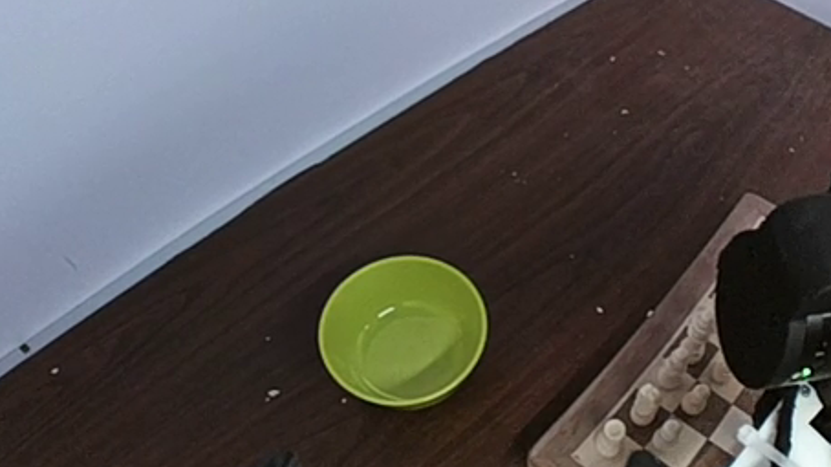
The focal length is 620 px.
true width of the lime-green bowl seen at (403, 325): 11.3 cm.
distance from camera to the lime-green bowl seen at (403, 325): 43.9 cm.
